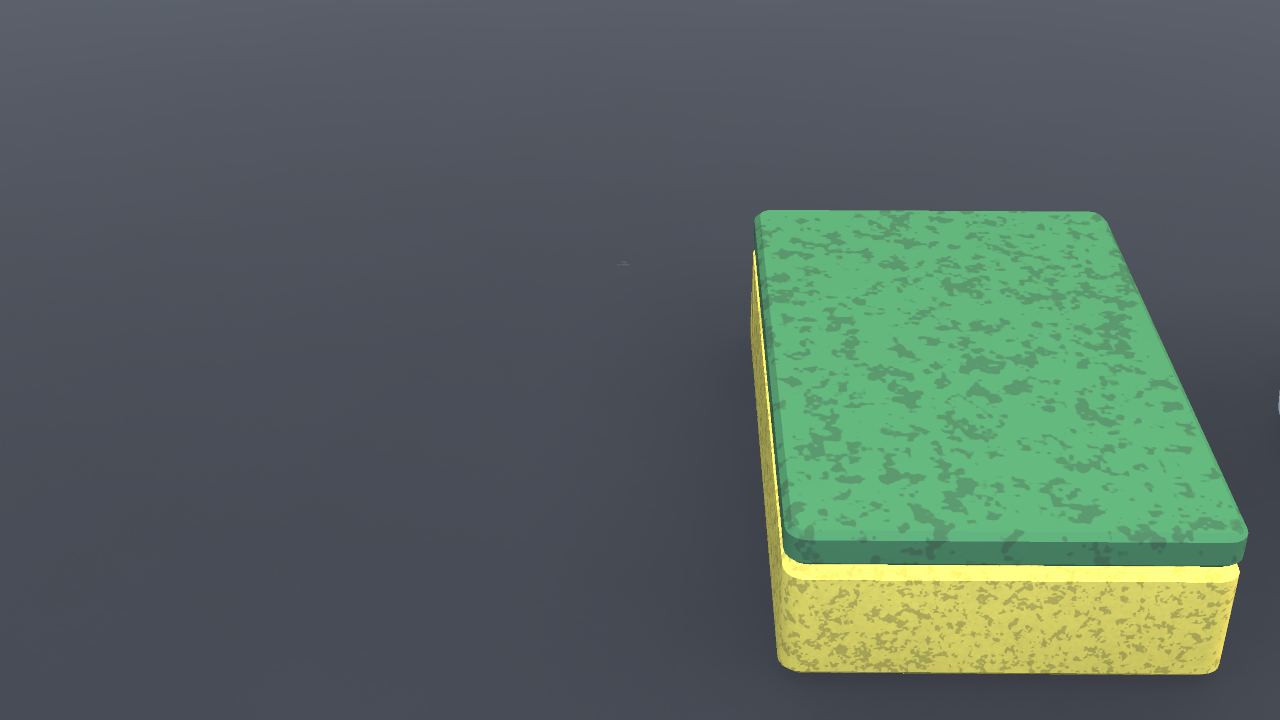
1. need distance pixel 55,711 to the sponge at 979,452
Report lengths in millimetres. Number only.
140
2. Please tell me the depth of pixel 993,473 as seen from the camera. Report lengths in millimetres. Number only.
264
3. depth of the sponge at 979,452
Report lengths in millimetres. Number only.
269
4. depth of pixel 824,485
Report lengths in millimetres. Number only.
261
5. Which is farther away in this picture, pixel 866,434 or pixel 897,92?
pixel 897,92
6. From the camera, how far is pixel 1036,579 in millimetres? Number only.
256
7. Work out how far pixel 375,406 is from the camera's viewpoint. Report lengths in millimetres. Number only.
329
